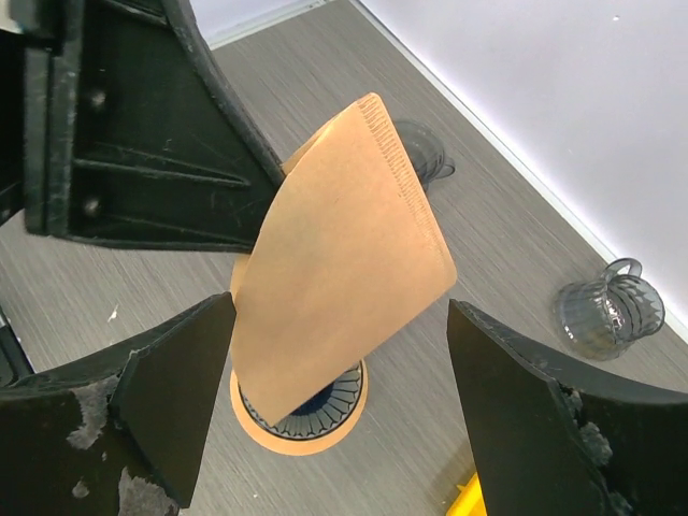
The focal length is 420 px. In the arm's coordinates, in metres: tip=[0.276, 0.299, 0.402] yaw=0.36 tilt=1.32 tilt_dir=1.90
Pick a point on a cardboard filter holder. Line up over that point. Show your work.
Cardboard filter holder: pixel (349, 258)
Going straight down, the gripper lands at: (331, 329)
Offset right in the picture ≈ 0.004 m
Offset up in the picture ≈ 0.020 m
Picture right, in the arm's axes = (cos(yaw), sin(yaw)) = (cos(0.36), sin(0.36)) = (0.936, 0.352)
Picture up, in the arm's axes = (-sin(yaw), cos(yaw)) = (-0.352, 0.936)
Move = offset right · picture right + offset up · picture up = 0.004 · (0.936, 0.352) + 0.020 · (-0.352, 0.936) = (-0.003, 0.020) m
Target = tip + move = (0.276, 0.299) + (-0.003, 0.020) = (0.273, 0.319) m
Length of the move = √((-0.003)² + 0.020²) = 0.02022 m
Lined up before the move (within 0.02 m)? 0.02022 ≥ 0.02, so no
